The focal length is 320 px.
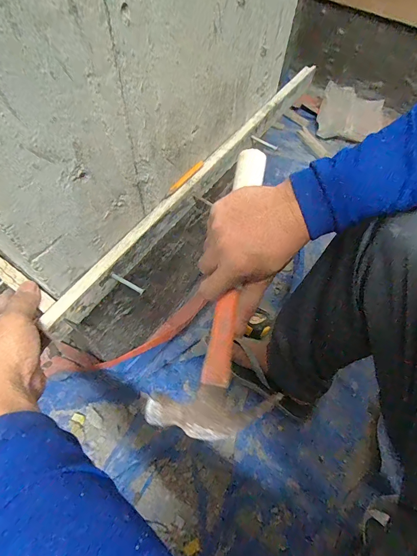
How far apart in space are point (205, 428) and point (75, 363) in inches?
17.24

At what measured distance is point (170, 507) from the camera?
567 mm

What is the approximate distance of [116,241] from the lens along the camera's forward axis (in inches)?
14.79

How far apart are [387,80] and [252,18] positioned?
1.116 m

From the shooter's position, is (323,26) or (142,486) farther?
(323,26)

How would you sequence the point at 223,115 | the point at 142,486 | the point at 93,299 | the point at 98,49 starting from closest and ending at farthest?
the point at 98,49, the point at 93,299, the point at 223,115, the point at 142,486

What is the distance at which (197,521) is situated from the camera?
22.11 inches

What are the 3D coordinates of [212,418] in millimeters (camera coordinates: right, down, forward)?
(4, 128, 287)

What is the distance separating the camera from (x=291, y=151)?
3.540 ft

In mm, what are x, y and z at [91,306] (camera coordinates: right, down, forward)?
(-136, 33, 366)

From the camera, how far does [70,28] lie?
0.203 m

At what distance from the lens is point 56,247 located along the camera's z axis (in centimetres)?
29.7

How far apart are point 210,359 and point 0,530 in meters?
0.187

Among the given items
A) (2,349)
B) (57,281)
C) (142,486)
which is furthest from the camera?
(142,486)

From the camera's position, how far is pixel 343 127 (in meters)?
1.068

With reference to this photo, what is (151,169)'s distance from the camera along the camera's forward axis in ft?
1.185

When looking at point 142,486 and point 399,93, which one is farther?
point 399,93

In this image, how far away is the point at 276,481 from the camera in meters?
0.591

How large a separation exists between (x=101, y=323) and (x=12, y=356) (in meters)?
0.192

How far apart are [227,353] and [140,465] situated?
16.58 inches

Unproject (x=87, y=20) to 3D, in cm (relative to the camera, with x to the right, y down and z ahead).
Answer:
(-8.0, -17.1, 20.9)

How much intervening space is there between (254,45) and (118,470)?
712 mm
